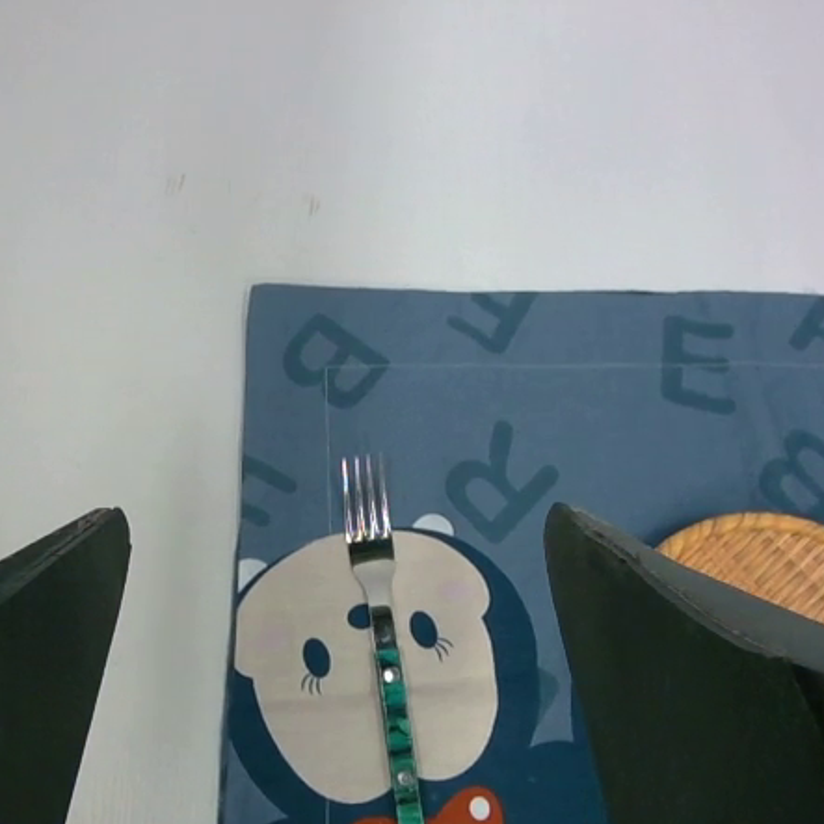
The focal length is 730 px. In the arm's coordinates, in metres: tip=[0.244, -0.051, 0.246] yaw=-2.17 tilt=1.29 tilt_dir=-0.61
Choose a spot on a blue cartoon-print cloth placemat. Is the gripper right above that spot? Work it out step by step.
Blue cartoon-print cloth placemat: pixel (661, 413)
Going straight down, the gripper lands at: (325, 658)
Offset right in the image ~ 0.190 m
Offset up in the image ~ 0.135 m
Image right, in the arm's axes = (cos(yaw), sin(yaw)) = (cos(-2.17), sin(-2.17)) = (-0.564, -0.826)
Image up, in the arm's axes = (-sin(yaw), cos(yaw)) = (0.826, -0.564)
Move = offset right * image right + offset up * image up = 0.190 * (-0.564, -0.826) + 0.135 * (0.826, -0.564) = (0.004, -0.233) m
Goal = tip + move = (0.244, -0.051) + (0.004, -0.233) = (0.248, -0.284) m
Length of the move = sqrt(0.004**2 + (-0.233)**2) = 0.233 m
Lined up (within 0.02 m)? 0.233 >= 0.02, so no
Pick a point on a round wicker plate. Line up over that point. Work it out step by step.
Round wicker plate: pixel (797, 562)
Going straight down, the gripper lands at: (325, 658)
Offset right in the image ~ 0.241 m
Offset up in the image ~ 0.047 m
Image right, in the arm's axes = (cos(yaw), sin(yaw)) = (cos(-2.17), sin(-2.17)) = (-0.564, -0.826)
Image up, in the arm's axes = (-sin(yaw), cos(yaw)) = (0.826, -0.564)
Move = offset right * image right + offset up * image up = 0.241 * (-0.564, -0.826) + 0.047 * (0.826, -0.564) = (-0.097, -0.226) m
Goal = tip + move = (0.244, -0.051) + (-0.097, -0.226) = (0.147, -0.277) m
Length of the move = sqrt((-0.097)**2 + (-0.226)**2) = 0.246 m
Already lined up (within 0.02 m)? 0.246 >= 0.02, so no
